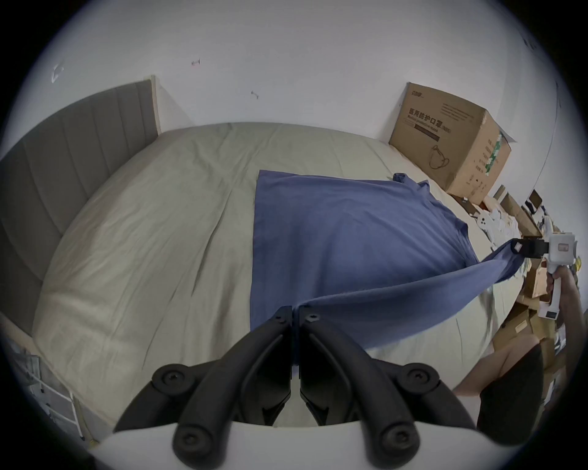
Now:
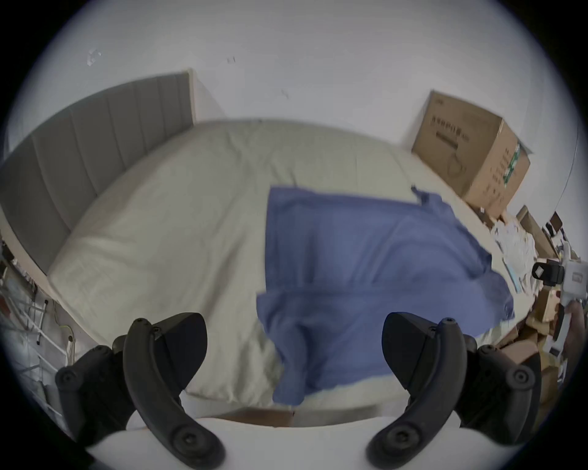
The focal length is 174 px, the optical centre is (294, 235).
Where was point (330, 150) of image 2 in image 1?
[310, 154]
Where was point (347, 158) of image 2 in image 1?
[329, 163]
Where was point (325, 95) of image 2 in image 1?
[297, 93]
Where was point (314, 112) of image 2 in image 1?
[286, 112]
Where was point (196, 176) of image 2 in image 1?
[163, 205]
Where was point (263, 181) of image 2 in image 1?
[243, 205]
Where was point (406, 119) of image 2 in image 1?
[382, 112]
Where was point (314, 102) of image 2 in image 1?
[285, 101]
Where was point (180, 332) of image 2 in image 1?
on the gripper
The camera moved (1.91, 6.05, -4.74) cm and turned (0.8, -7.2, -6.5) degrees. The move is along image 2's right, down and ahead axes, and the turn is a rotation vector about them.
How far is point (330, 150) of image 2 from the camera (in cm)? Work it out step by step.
Same point in image 1: (310, 154)
Lens distortion: too large to triangulate
Estimated depth ≈ 58.4 cm
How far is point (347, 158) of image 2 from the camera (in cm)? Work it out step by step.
Same point in image 1: (329, 163)
Lens distortion: too large to triangulate
Estimated depth ≈ 54.8 cm
